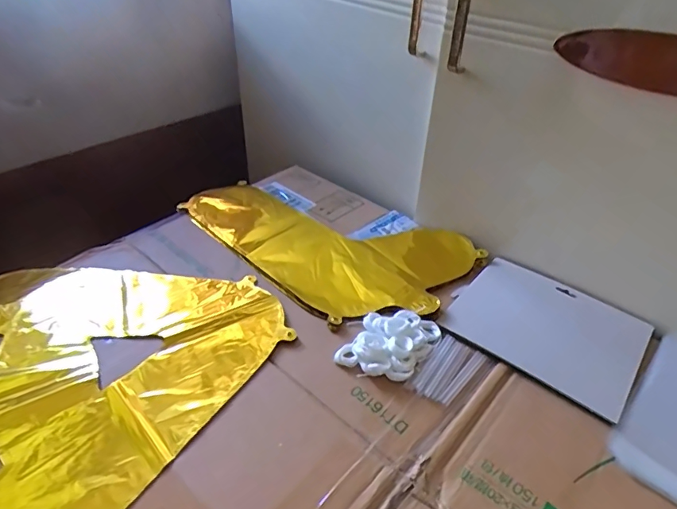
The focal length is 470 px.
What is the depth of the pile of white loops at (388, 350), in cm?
49.1
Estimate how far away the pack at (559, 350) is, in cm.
53.5
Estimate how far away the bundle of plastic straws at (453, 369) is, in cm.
47.6
